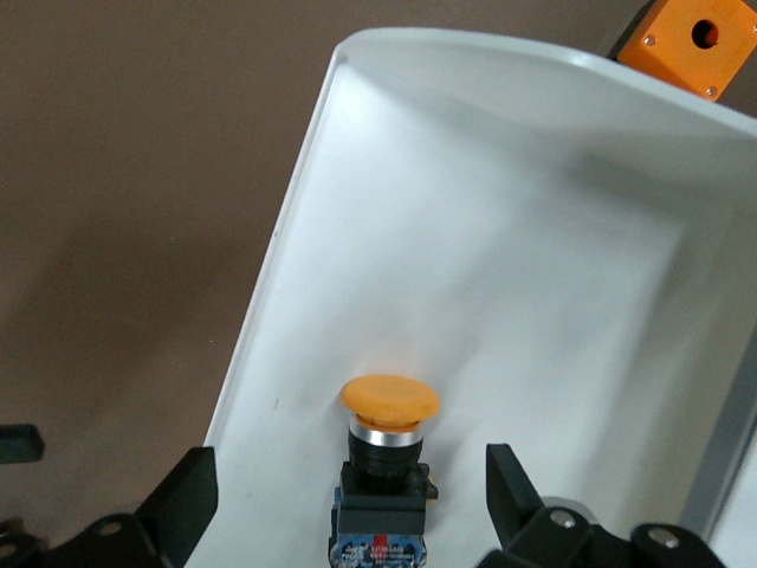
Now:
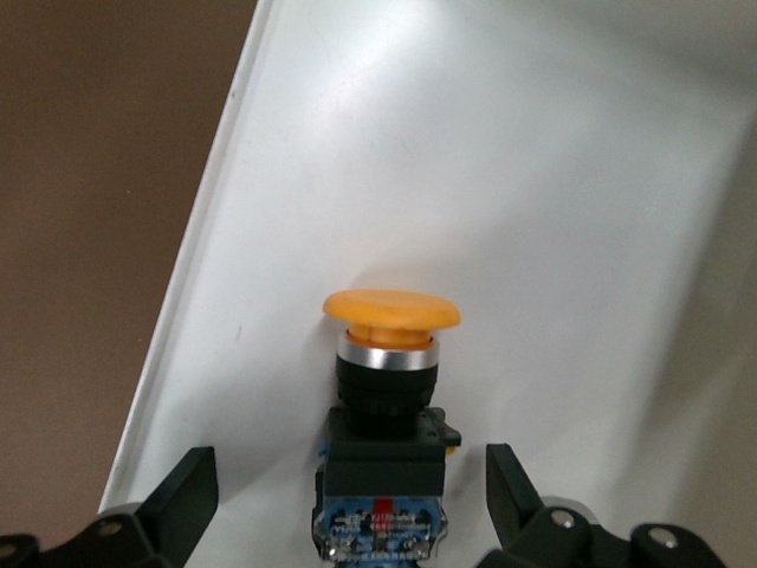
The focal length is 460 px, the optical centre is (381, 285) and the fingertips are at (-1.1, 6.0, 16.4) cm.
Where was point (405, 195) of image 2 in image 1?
[401, 304]
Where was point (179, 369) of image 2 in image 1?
[232, 430]
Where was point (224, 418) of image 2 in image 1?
[263, 467]
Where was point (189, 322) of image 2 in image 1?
[240, 396]
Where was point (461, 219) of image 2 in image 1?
[444, 320]
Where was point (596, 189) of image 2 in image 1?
[552, 294]
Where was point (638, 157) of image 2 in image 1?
[587, 268]
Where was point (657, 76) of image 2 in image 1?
[601, 205]
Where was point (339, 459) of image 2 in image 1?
[348, 508]
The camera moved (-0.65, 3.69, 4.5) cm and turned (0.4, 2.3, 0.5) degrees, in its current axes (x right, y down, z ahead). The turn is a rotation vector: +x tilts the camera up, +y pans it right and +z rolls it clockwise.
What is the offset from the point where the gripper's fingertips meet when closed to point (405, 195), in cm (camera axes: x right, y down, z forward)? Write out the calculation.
In image 1: (401, 304)
Lens distortion: small
Corrected for the turn = (401, 304) rotated by (-0.4, -2.3, -0.5) degrees = (383, 307)
Shift in y = 307 − 195 = 112 px
Pixels from centre = 307 − 285 = 22 px
Depth = (focal length × move down − pixels from centre × move ahead) / shift = (460 × 3.69 − 22 × 4.5) / 112 = (1697.4 − 99) / 112 = 1598.4 / 112 = 14.3 cm
Right of the camera = (x − centre x) × depth / focal length = (405 − 381) × 14.3 / 460 = 0.7 cm
Down from the camera = (y − centre y) × depth / focal length = (195 − 285) × 14.3 / 460 = -2.8 cm
From the fingertips = (right, down, depth) − fingertips = (0.7, -2.8, 14.3) − (-1.1, 6.0, 16.4) = (1.8, -8.8, -2.1) cm
Between the fingers? no
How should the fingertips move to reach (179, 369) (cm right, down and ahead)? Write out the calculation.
In image 1: (232, 430)
Lens distortion: small
Corrected for the turn = (232, 430) rotated by (-0.4, -2.3, -0.5) degrees = (212, 437)
Shift in y = 437 − 369 = 68 px
Pixels from centre = 437 − 285 = 152 px
Depth = (focal length × move down − pixels from centre × move ahead) / shift = (460 × 3.69 − 152 × 4.5) / 68 = (1697.4 − 684) / 68 = 1013.4 / 68 = 14.9 cm
Right of the camera = (x − centre x) × depth / focal length = (179 − 381) × 14.9 / 460 = -6.5 cm
Down from the camera = (y − centre y) × depth / focal length = (369 − 285) × 14.9 / 460 = 2.7 cm
From the fingertips = (right, down, depth) − fingertips = (-6.5, 2.7, 14.9) − (-1.1, 6.0, 16.4) = (-5.4, -3.3, -1.5) cm
Between the fingers? no
